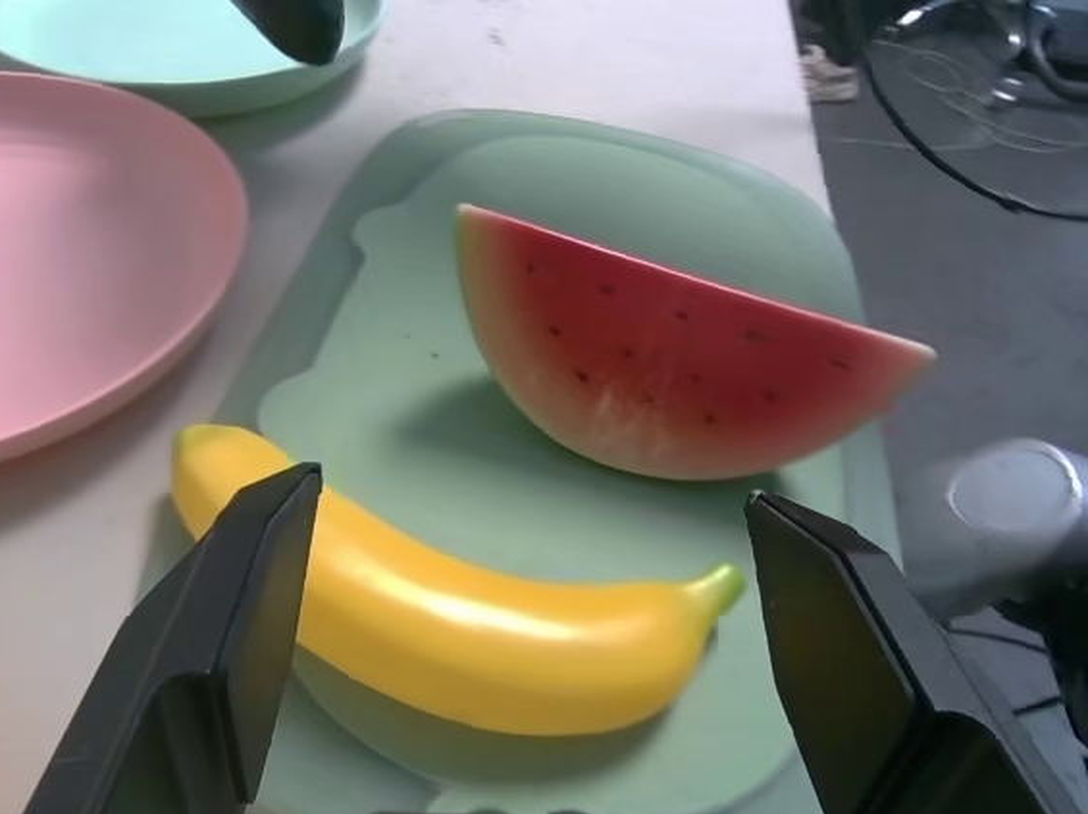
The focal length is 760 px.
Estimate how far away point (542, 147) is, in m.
0.357
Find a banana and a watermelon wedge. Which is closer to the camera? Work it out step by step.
Banana: pixel (478, 645), depth ~ 16.7 cm
Watermelon wedge: pixel (661, 374), depth ~ 21.2 cm
Compare the depths: 16.7 < 21.2
Closer to the camera: banana
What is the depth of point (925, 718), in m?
0.078
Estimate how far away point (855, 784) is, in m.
0.089
